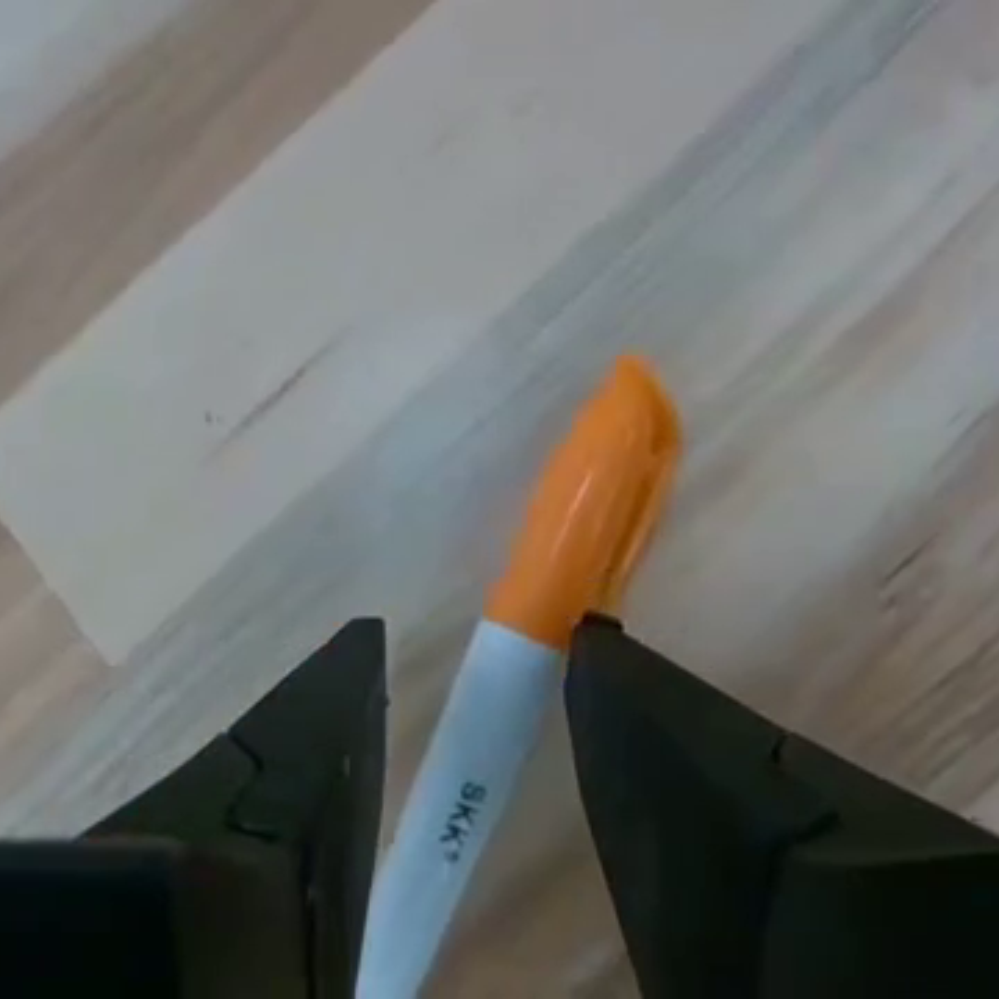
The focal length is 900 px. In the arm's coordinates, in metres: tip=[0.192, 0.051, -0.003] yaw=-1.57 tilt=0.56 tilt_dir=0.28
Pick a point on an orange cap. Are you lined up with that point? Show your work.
Orange cap: at (598, 500)
Going straight down, the gripper lands at: (486, 665)
Offset right in the picture ≈ 0.014 m
Offset up in the picture ≈ 0.020 m
Picture right, in the arm's axes = (cos(yaw), sin(yaw)) = (cos(-1.57), sin(-1.57)) = (0.001, -1.000)
Picture up, in the arm's axes = (-sin(yaw), cos(yaw)) = (1.000, 0.001)
Move = offset right × picture right + offset up × picture up = 0.014 × (0.001, -1.000) + 0.020 × (1.000, 0.001) = (0.020, -0.014) m
Target = tip + move = (0.192, 0.051) + (0.020, -0.014) = (0.212, 0.037) m
Distance to move = √(0.020² + (-0.014)²) = 0.024 m
Lined up (within 0.02 m)? 0.024 ≥ 0.02, so no
